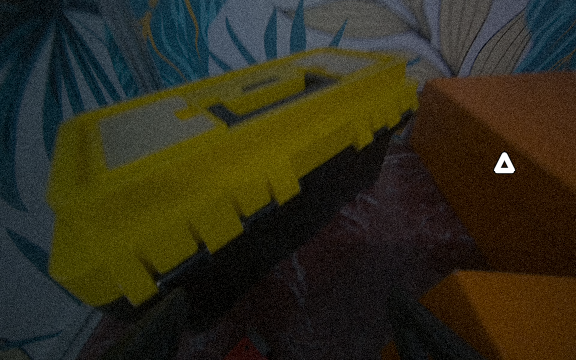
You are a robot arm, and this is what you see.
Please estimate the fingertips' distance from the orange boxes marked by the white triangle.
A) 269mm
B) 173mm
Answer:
A) 269mm
